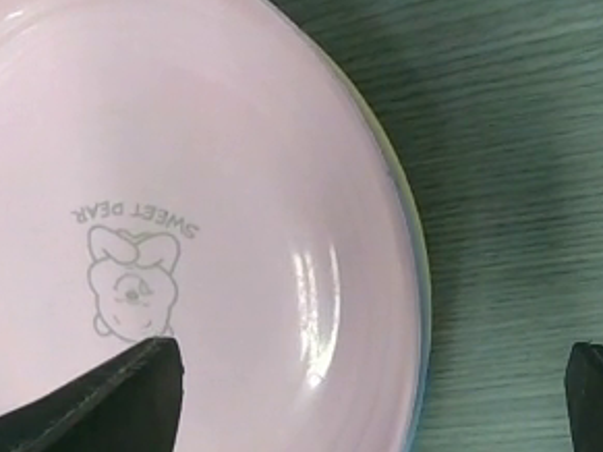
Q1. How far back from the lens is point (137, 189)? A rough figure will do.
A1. 25 centimeters from the camera.

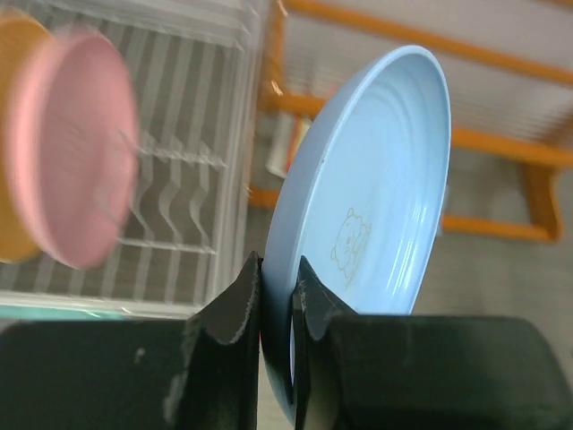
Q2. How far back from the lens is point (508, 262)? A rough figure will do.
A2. 52 centimeters from the camera.

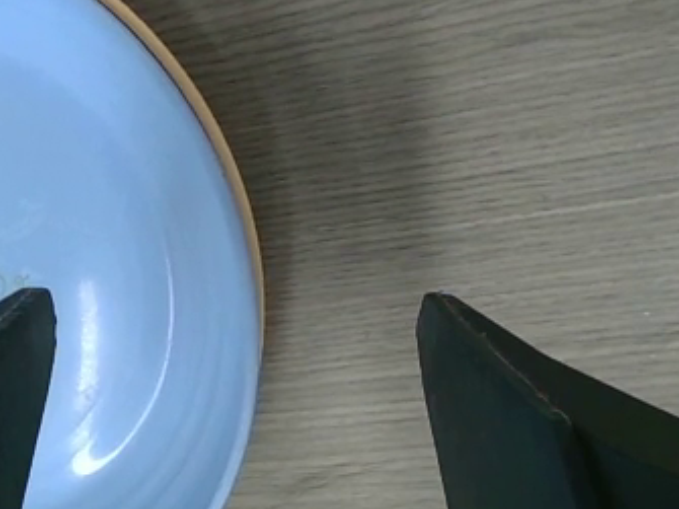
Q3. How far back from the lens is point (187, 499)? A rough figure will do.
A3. 21 centimeters from the camera.

